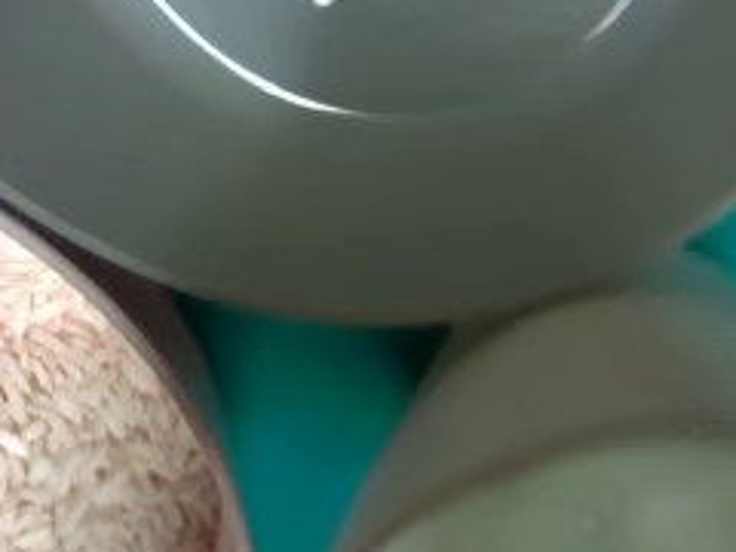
Check: pixel (430, 69) nearer than 24 cm to camera? Yes or no? Answer: Yes.
Am I right that pixel (53, 314) is closer to the camera than pixel (654, 253), or not? Yes or no? Answer: No.
Quick one: depth of pixel (559, 19)? Answer: About 14.6 cm.
Looking at this photo, what's the depth of pixel (341, 38)? Answer: About 15.0 cm.
Tell me if pixel (29, 173) is beyond 6 cm from the camera. Yes or no? Answer: Yes.
